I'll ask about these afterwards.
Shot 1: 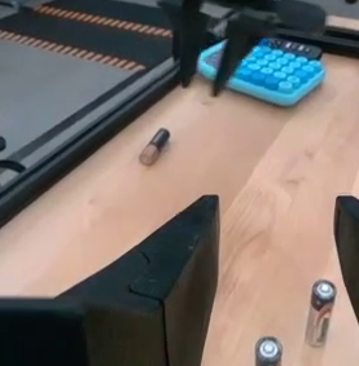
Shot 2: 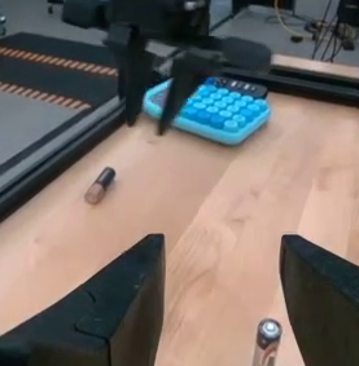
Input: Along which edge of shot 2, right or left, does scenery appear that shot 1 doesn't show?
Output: right
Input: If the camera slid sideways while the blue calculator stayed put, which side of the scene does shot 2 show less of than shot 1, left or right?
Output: left
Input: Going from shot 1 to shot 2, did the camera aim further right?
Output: yes
